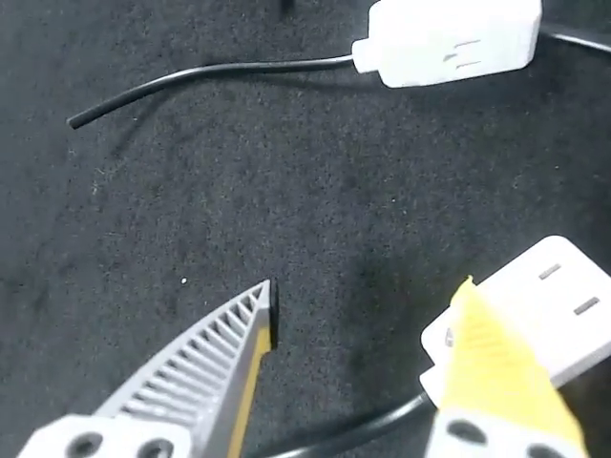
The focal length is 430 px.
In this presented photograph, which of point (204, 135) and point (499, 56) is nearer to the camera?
point (499, 56)

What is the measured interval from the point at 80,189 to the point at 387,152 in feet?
0.441

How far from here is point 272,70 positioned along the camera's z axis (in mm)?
172

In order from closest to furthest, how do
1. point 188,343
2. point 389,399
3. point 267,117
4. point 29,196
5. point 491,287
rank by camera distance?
point 188,343 < point 491,287 < point 389,399 < point 267,117 < point 29,196

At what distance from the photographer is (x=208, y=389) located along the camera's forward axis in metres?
0.086

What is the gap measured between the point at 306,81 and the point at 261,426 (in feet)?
0.421

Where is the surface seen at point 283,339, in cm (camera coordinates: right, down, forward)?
(-0.4, 4.2, 15.6)

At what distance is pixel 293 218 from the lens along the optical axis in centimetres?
16.1

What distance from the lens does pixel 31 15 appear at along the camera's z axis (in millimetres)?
217

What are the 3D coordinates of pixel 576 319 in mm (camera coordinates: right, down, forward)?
(71, 24, 111)

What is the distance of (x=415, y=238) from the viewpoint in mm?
147

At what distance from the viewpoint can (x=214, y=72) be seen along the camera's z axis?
180 mm

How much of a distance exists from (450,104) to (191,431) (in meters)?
0.129

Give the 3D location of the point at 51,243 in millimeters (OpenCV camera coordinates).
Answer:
(-109, 9, 195)

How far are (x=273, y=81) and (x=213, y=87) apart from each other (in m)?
0.026

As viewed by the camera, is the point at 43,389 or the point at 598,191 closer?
the point at 598,191

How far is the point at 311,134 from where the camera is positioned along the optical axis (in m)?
0.164

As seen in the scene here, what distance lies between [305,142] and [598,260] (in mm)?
103

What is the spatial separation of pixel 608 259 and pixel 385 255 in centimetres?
6.6

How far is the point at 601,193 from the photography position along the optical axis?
0.438ft

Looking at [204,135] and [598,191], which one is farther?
[204,135]

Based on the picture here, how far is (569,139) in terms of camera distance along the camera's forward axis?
0.454 feet

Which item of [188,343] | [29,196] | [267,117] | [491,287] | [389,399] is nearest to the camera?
[188,343]
